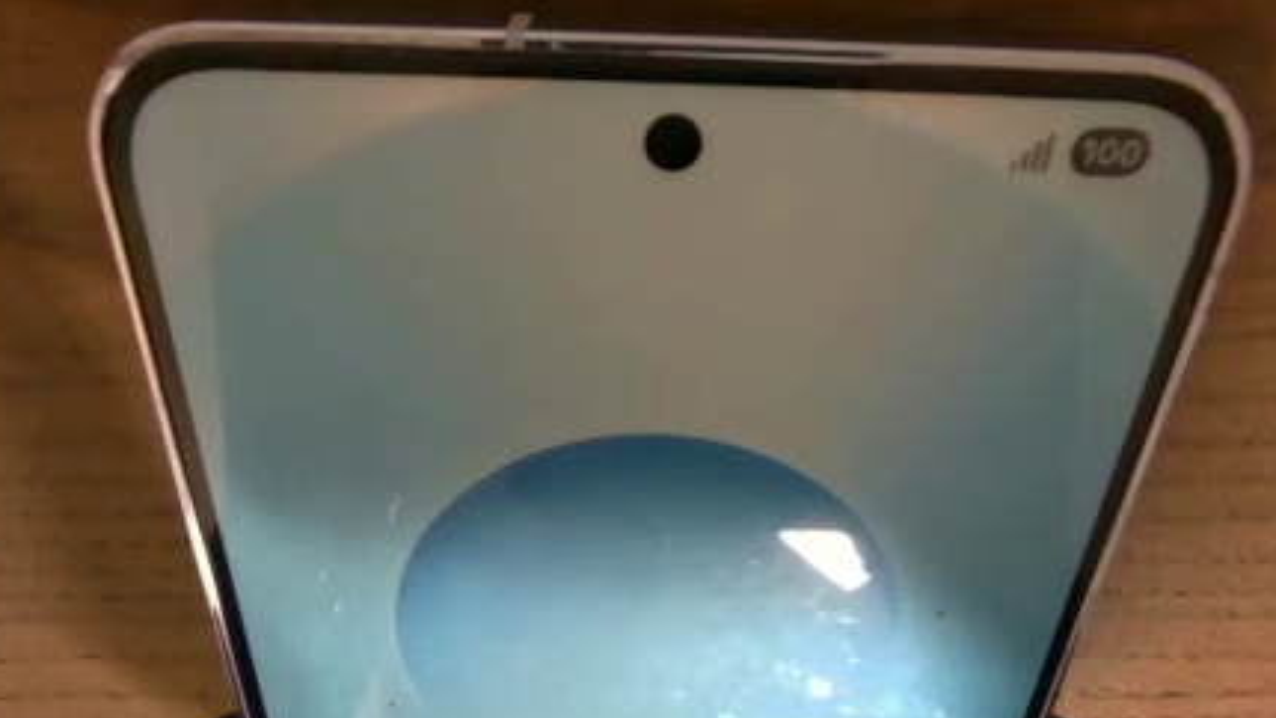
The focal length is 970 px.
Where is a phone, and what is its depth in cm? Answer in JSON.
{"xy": [666, 330], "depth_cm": 6.5}
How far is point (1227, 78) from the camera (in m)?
0.063
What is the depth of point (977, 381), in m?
0.067
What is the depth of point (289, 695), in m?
0.083
